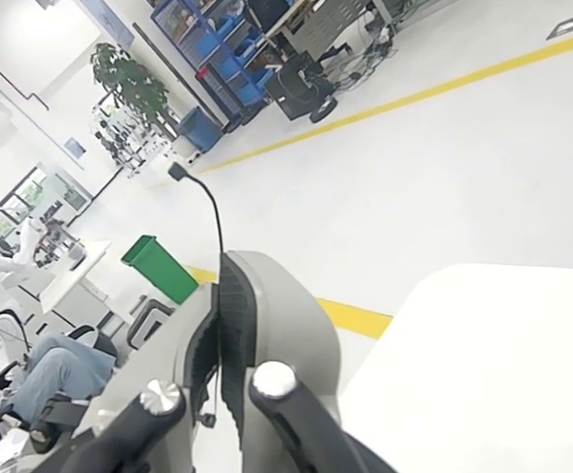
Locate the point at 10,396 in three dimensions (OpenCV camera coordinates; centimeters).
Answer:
(-132.3, 76.9, 175.9)

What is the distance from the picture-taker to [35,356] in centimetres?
193.2

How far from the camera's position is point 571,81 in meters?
1.898

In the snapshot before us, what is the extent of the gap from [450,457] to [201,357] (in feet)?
1.115

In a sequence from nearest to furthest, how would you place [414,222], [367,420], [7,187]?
[367,420]
[414,222]
[7,187]

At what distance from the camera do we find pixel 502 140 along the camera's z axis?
74.47 inches

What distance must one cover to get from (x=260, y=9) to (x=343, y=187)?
243.6 cm

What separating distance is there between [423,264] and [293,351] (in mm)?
1595

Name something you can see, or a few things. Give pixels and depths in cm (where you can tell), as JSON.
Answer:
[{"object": "table", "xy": [567, 399], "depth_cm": 35.2}, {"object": "zip tie", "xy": [216, 214]}, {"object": "green bin", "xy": [159, 266], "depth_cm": 249.5}]

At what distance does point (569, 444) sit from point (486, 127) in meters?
1.902

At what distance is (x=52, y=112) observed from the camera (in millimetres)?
5736

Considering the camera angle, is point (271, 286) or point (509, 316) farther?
point (509, 316)

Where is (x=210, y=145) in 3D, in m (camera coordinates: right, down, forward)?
(-0.960, -1.050, 5.105)

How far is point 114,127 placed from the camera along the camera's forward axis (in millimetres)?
5649

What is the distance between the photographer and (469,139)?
80.32 inches

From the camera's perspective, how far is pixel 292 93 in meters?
3.740

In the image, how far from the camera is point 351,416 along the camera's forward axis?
0.447m

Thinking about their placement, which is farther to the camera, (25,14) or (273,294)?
(25,14)
